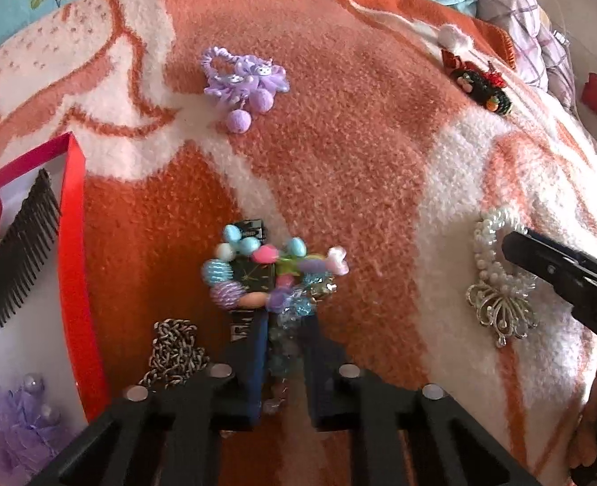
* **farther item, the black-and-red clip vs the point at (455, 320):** The black-and-red clip
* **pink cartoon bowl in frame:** No
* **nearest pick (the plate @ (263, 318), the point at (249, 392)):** Not in view
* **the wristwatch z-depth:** Not visible
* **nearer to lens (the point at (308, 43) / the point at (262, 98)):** The point at (262, 98)
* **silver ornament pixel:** (502, 312)
